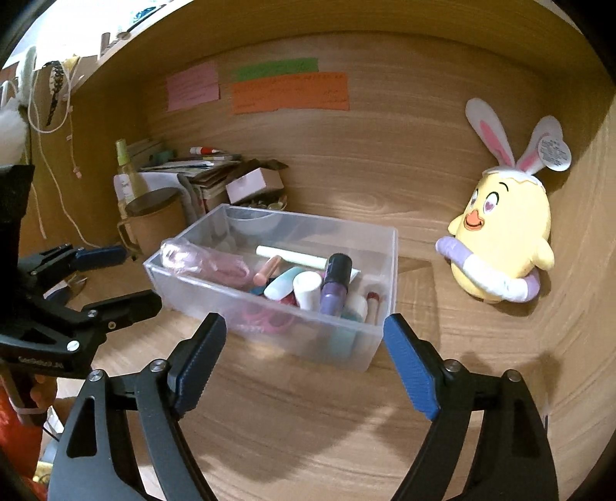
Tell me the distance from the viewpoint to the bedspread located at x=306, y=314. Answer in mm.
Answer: I can't tell, because I don't see any bedspread.
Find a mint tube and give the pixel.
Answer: x=283, y=287
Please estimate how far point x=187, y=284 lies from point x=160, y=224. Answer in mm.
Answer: Just about 142 millimetres.
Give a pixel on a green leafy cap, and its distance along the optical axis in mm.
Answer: This photo doesn't show any green leafy cap.
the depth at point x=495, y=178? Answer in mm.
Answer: It's about 209 millimetres away.
